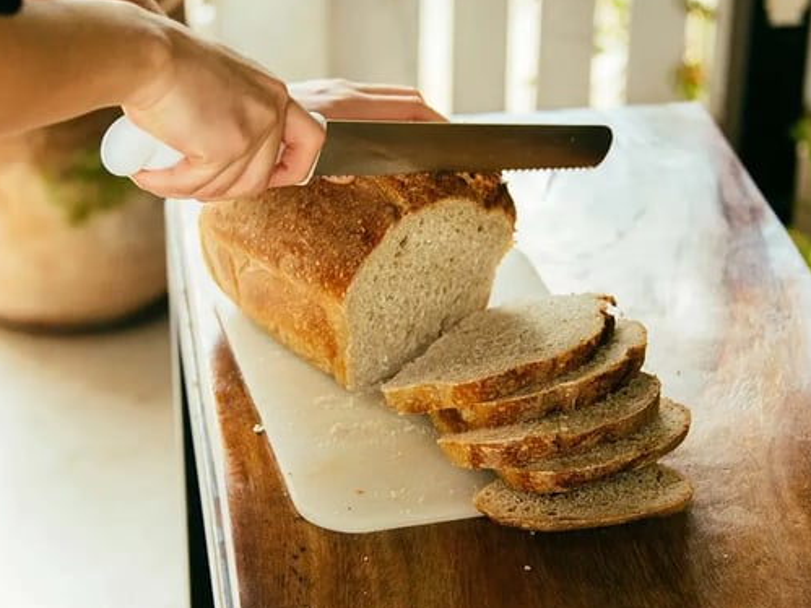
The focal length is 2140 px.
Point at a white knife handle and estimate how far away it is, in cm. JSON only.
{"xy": [145, 150], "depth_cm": 123.1}
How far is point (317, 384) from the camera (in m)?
1.383
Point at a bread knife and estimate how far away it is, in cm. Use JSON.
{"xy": [398, 148], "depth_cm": 134.8}
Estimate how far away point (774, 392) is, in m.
1.387
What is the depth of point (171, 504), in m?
1.655
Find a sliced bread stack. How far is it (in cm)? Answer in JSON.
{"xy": [551, 412], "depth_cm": 129.5}
